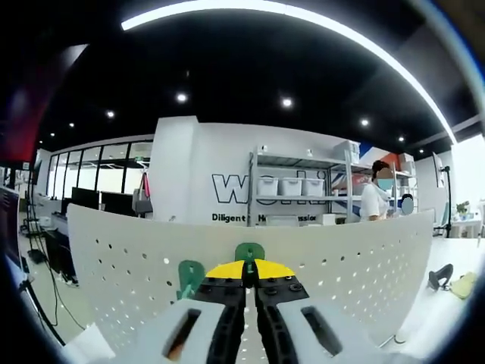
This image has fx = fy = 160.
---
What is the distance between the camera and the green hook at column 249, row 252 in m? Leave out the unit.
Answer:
0.12
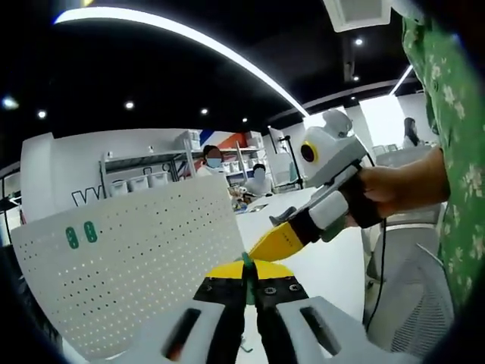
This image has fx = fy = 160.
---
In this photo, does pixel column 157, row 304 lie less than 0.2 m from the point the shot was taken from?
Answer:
no
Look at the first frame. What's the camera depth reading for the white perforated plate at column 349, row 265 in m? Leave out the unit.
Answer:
0.14
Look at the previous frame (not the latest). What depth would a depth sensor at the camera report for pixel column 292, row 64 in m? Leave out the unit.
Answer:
1.76
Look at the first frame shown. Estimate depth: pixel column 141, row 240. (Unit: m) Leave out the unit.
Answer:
0.13
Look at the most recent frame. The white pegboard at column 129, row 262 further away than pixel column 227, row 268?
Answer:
yes
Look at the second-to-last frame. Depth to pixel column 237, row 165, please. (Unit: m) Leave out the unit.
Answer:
2.66
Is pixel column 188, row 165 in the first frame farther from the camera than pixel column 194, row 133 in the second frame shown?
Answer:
no
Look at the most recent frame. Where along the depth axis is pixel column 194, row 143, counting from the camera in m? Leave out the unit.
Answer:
2.95
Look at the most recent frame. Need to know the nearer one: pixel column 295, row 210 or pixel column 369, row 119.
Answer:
pixel column 295, row 210
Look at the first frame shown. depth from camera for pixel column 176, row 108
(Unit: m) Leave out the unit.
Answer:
2.67
